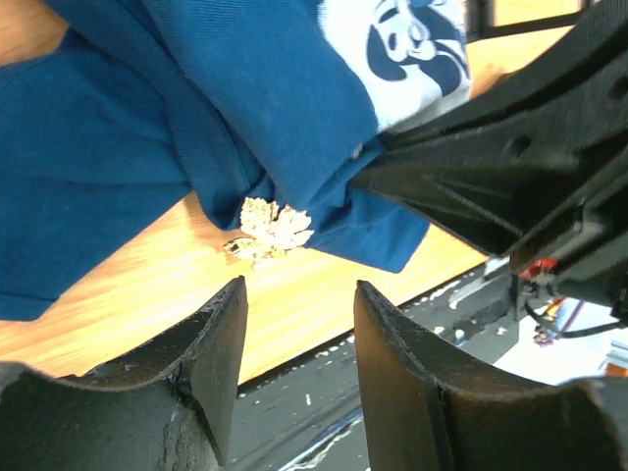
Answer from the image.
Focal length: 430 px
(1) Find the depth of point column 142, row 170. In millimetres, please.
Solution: 166 millimetres.
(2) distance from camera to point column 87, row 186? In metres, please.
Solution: 0.154 metres.
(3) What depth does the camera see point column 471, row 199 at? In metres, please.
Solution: 0.175 metres.
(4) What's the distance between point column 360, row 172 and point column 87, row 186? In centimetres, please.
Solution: 11.0 centimetres.
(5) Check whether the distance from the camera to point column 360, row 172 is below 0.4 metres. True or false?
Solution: True.
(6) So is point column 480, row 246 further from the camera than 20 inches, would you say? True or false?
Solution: False.
